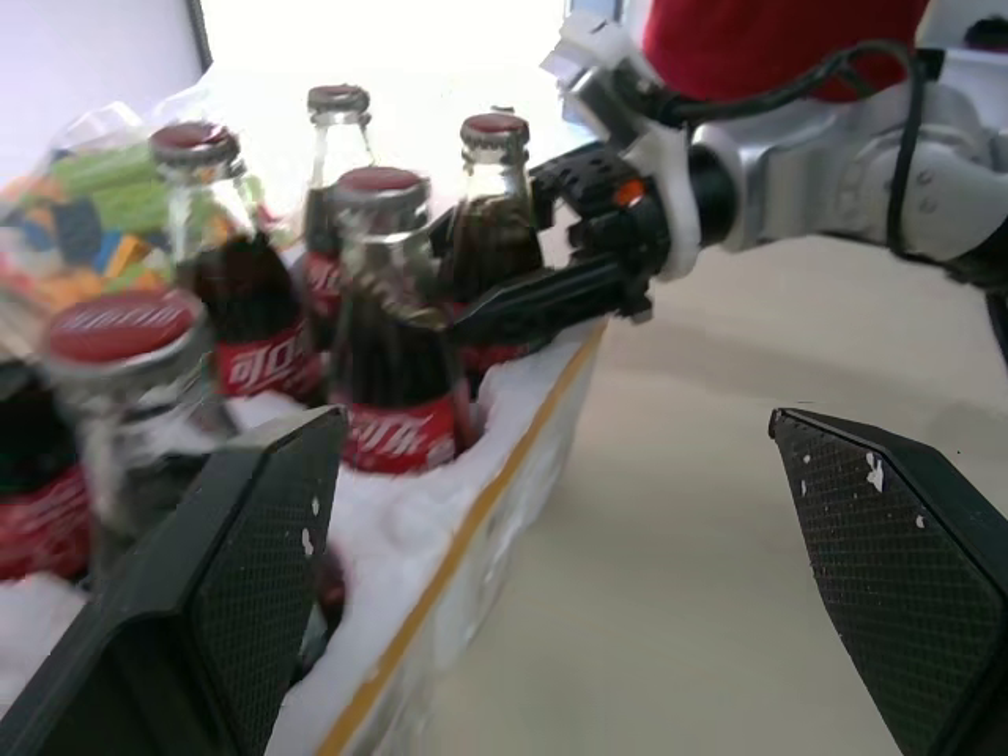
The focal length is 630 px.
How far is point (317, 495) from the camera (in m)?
0.087
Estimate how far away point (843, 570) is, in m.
0.082
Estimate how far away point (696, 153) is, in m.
0.267
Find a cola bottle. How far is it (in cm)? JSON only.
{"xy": [229, 263], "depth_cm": 22.6}
